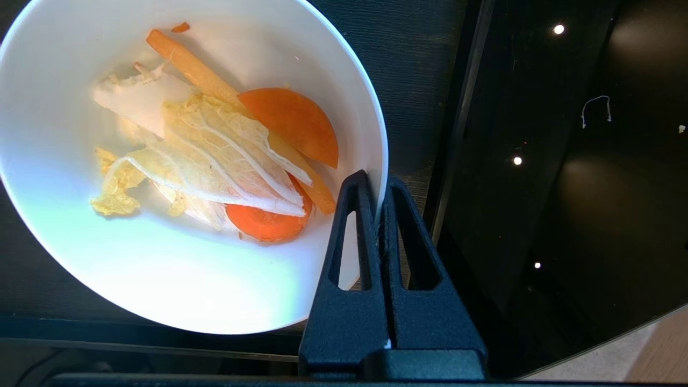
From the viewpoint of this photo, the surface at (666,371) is 32.3 in away.
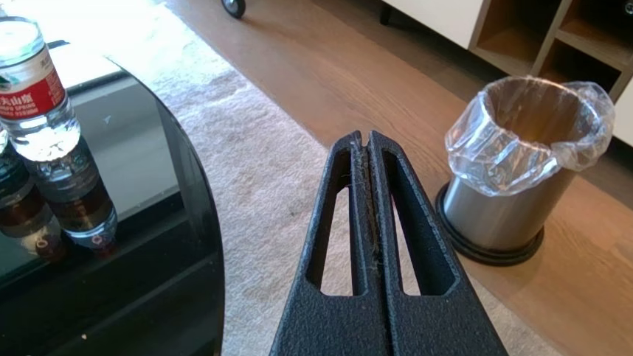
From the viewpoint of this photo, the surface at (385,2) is 62.3 in away.
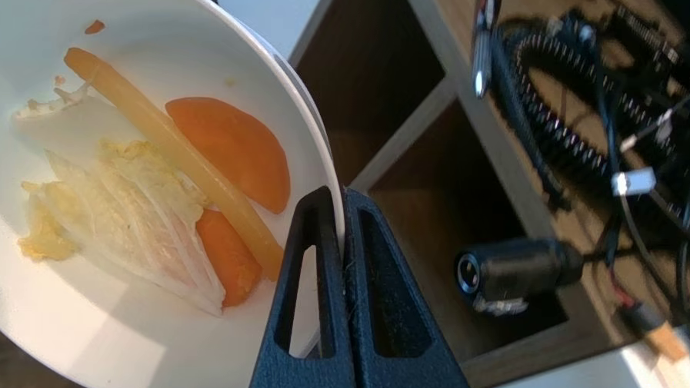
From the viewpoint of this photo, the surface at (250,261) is 6.2 in away.
